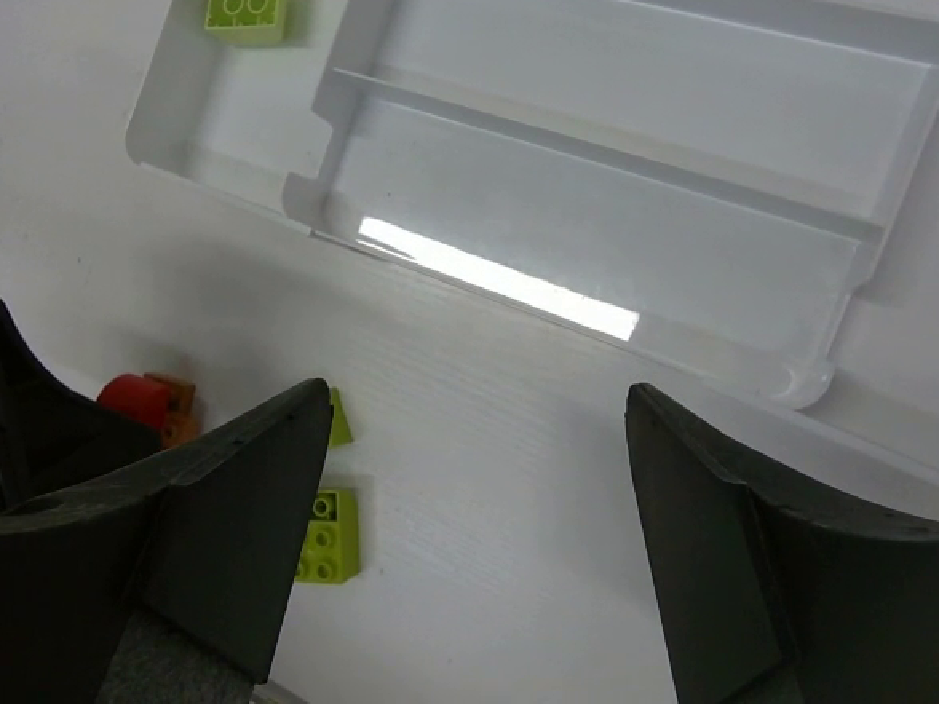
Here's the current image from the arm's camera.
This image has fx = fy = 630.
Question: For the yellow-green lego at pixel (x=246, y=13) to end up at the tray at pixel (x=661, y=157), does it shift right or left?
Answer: right

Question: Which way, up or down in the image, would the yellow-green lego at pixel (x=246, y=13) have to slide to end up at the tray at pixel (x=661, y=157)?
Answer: down

